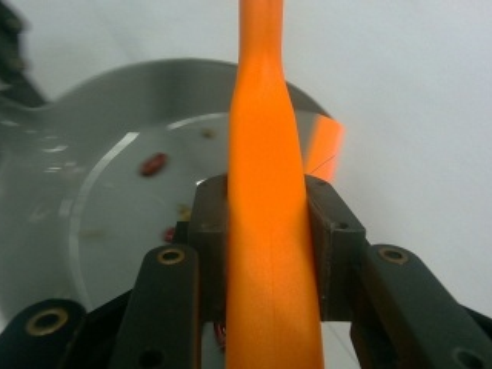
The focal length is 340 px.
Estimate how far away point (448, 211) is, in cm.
17.6
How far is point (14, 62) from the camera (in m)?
0.174
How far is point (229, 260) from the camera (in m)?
0.083
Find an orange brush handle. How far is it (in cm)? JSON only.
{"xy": [274, 320], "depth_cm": 7.4}
